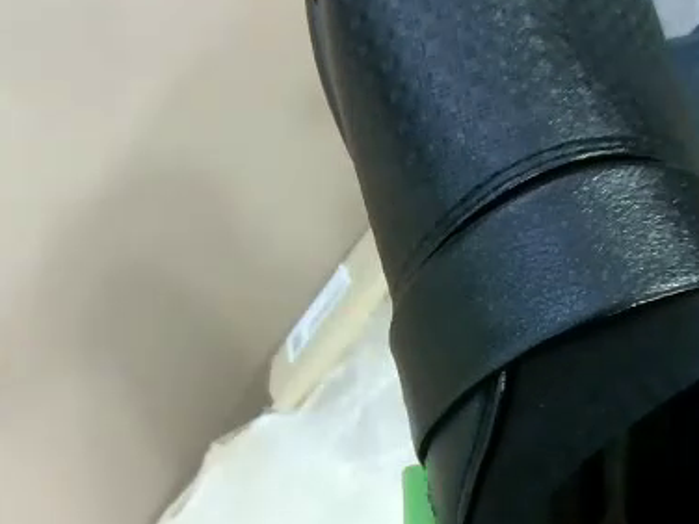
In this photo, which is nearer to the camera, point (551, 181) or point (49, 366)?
point (551, 181)

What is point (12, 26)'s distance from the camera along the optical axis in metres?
0.38

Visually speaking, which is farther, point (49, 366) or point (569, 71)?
point (49, 366)

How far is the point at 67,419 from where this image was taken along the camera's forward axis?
16.05 inches

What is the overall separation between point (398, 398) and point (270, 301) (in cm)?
13.7

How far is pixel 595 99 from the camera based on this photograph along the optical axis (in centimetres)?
10.3

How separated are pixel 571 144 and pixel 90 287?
358mm

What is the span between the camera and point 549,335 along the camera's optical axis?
0.09 metres

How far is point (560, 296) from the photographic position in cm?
9.0

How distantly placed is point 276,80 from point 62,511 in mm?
319

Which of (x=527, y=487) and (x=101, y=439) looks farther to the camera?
(x=101, y=439)

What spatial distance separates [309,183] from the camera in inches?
15.74

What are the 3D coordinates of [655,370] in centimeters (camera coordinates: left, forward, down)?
(-4.2, 8.6, 1.4)

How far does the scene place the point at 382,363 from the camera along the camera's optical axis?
0.958 feet

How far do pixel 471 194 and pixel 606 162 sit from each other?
0.071 feet

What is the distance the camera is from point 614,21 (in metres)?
0.11

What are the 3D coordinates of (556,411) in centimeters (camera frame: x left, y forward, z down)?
(-2.9, 8.9, 2.0)

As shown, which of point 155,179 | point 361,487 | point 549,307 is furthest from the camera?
point 155,179

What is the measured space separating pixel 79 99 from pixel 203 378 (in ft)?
0.62

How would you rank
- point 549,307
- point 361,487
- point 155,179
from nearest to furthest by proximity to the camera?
1. point 549,307
2. point 361,487
3. point 155,179

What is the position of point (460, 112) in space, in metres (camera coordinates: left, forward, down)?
(-0.018, 0.107, -0.024)

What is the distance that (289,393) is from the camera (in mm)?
290

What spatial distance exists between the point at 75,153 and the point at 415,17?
1.084 ft
